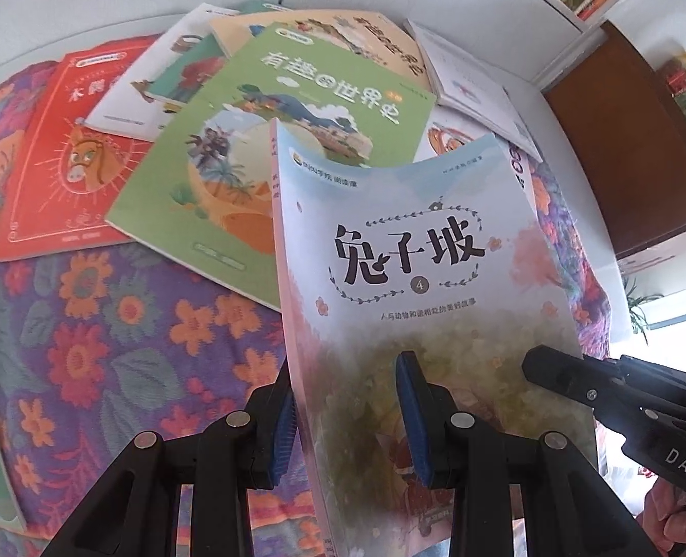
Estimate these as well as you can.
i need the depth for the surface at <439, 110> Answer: Around 0.268 m.
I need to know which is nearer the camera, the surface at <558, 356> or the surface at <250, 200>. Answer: The surface at <558, 356>, it seems.
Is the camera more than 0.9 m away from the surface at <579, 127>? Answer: no
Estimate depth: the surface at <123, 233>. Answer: Depth: 0.160 m.
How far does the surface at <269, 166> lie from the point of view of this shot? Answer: 0.186 m, roughly.
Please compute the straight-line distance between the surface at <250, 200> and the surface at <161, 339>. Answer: Roughly 0.097 m in a straight line.
